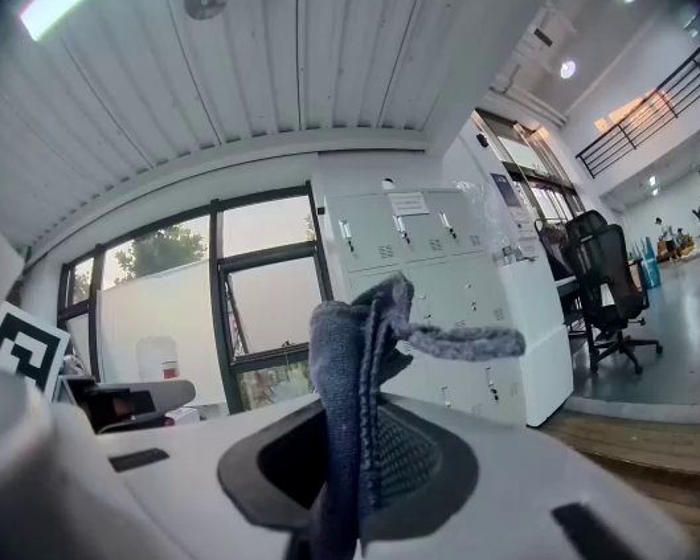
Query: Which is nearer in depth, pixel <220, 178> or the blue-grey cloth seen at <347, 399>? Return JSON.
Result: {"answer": "blue-grey cloth seen at <347, 399>"}
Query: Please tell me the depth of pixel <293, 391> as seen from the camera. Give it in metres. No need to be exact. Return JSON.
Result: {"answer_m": 1.4}
